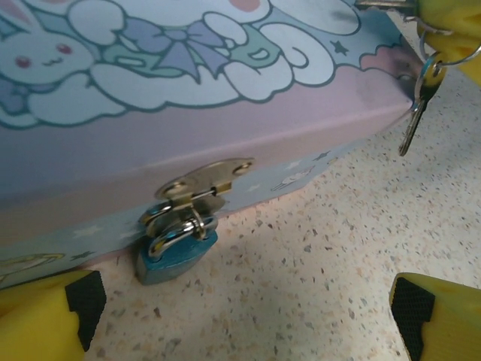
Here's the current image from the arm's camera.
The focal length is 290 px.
In this photo, which edge of the small silvery padlock @ (181, 225) faces toward the key @ (430, 79): right or left? right
Poking the key @ (430, 79) so it moves toward the image's vertical centre line: left or right side? right
With y measured upward from the image's bottom edge, is the y of the key @ (430, 79) greater than the y of the small silvery padlock @ (181, 225)? yes
